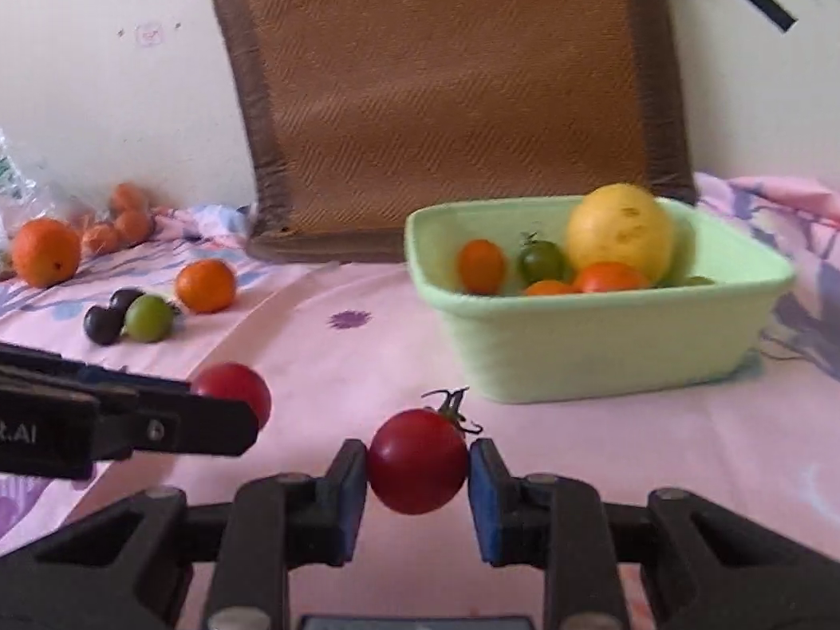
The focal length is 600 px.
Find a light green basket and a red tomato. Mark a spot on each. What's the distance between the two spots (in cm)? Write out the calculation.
Light green basket: at (577, 345), depth ≈ 22.7 cm
Red tomato: at (235, 381), depth ≈ 19.4 cm
Offset across the image ≈ 12.4 cm
Depth offset = 22.7 - 19.4 = 3.3 cm
Straight-line distance = sqrt(offset across the image^2 + depth offset^2) = sqrt(12.4^2 + 3.3^2) = 12.8 cm
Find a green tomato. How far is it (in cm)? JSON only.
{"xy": [151, 316], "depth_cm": 33.0}
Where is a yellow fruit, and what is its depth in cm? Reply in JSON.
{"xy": [617, 223], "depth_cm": 31.7}
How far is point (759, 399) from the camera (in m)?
0.230
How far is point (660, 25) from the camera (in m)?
0.402
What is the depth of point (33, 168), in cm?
52.9
